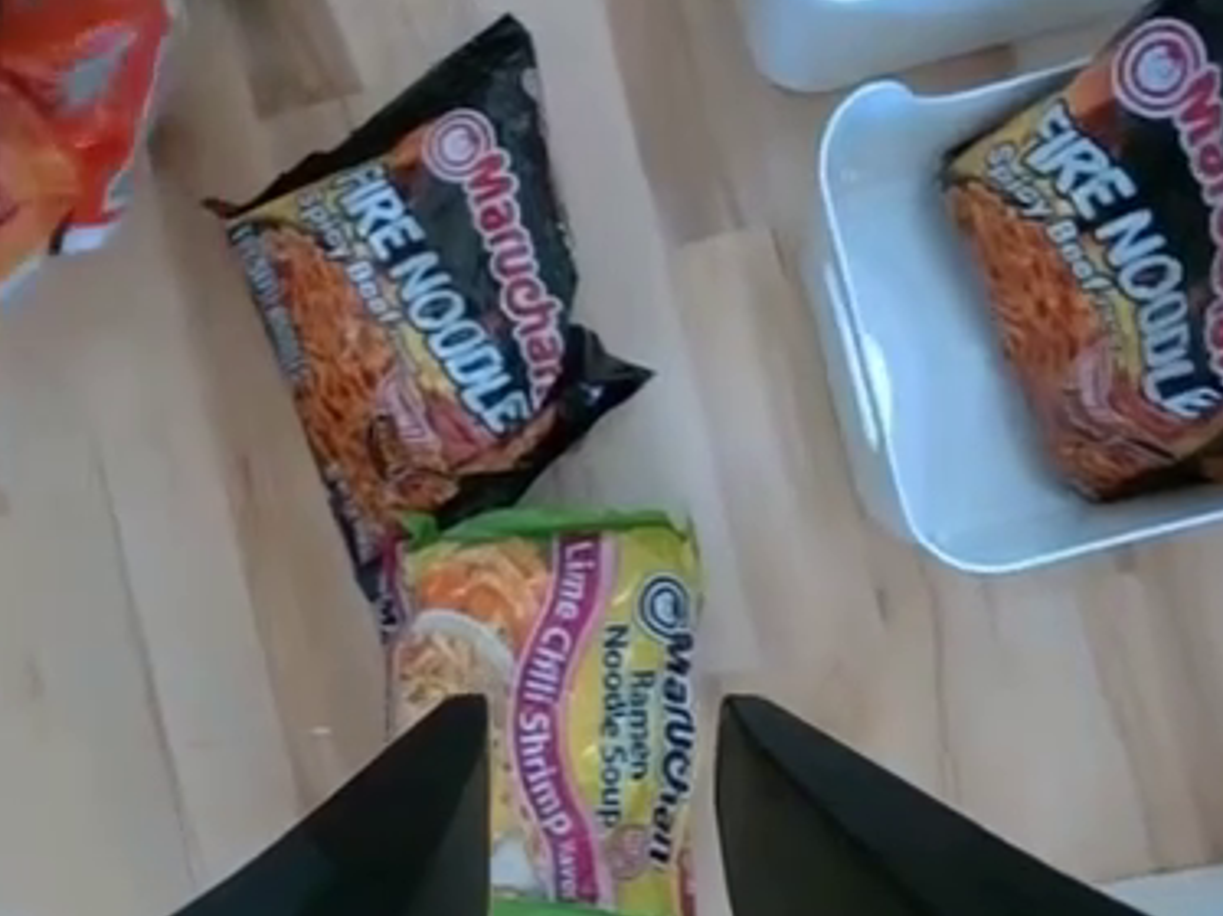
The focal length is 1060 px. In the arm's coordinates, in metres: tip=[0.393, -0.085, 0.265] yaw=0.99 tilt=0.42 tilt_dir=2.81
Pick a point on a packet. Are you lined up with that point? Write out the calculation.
Packet: at (547, 593)
Where the gripper would land: (622, 652)
Error right in the image: about -0.024 m
Error up in the image: about 0.019 m
Image right, in the arm's axes = (cos(yaw), sin(yaw)) = (cos(0.99), sin(0.99)) = (0.549, 0.836)
Image up, in the arm's axes = (-sin(yaw), cos(yaw)) = (-0.836, 0.549)
Move = error right * image right + error up * image up = -0.024 * (0.549, 0.836) + 0.019 * (-0.836, 0.549) = (-0.029, -0.010) m
New position = tip + move = (0.393, -0.085) + (-0.029, -0.010) = (0.364, -0.095) m
Length of the move = sqrt((-0.029)^2 + (-0.010)^2) = 0.031 m
Lined up (within 0.02 m)? 0.031 >= 0.02, so no
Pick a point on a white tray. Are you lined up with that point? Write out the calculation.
White tray: at (963, 492)
Where the gripper would land: (622, 652)
Error right in the image: about 0.117 m
Error up in the image: about 0.055 m
Image right, in the arm's axes = (cos(yaw), sin(yaw)) = (cos(0.99), sin(0.99)) = (0.549, 0.836)
Image up, in the arm's axes = (-sin(yaw), cos(yaw)) = (-0.836, 0.549)
Move = error right * image right + error up * image up = 0.117 * (0.549, 0.836) + 0.055 * (-0.836, 0.549) = (0.018, 0.128) m
New position = tip + move = (0.393, -0.085) + (0.018, 0.128) = (0.411, 0.043) m
Length of the move = sqrt(0.018^2 + 0.128^2) = 0.129 m
Lined up (within 0.02 m)? 0.129 >= 0.02, so no
